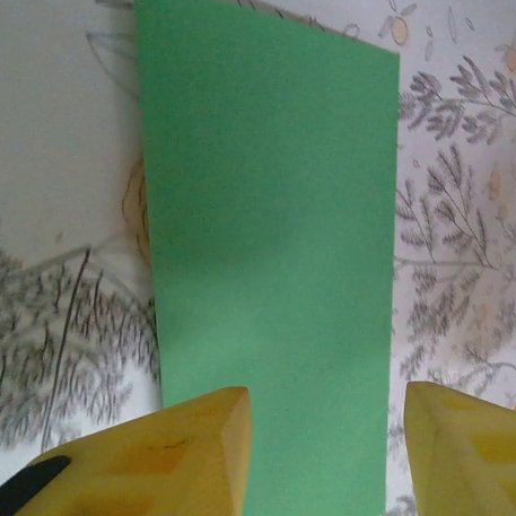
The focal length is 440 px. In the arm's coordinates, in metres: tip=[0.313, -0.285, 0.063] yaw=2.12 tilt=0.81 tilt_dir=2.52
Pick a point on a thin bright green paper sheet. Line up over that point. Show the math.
Thin bright green paper sheet: pixel (269, 112)
Going straight down, the gripper lands at: (219, 349)
Offset right in the picture ~ 0.018 m
Offset up in the picture ~ 0.066 m
Picture right, in the arm's axes = (cos(yaw), sin(yaw)) = (cos(2.12), sin(2.12)) = (-0.522, 0.853)
Picture up, in the arm's axes = (-sin(yaw), cos(yaw)) = (-0.853, -0.522)
Move = offset right * picture right + offset up * picture up = 0.018 * (-0.522, 0.853) + 0.066 * (-0.853, -0.522) = (-0.066, -0.019) m
Goal = tip + move = (0.313, -0.285) + (-0.066, -0.019) = (0.247, -0.304) m
Distance to move = sqrt((-0.066)**2 + (-0.019)**2) = 0.069 m
Lined up to begin with (within 0.02 m)? 0.069 >= 0.02, so no
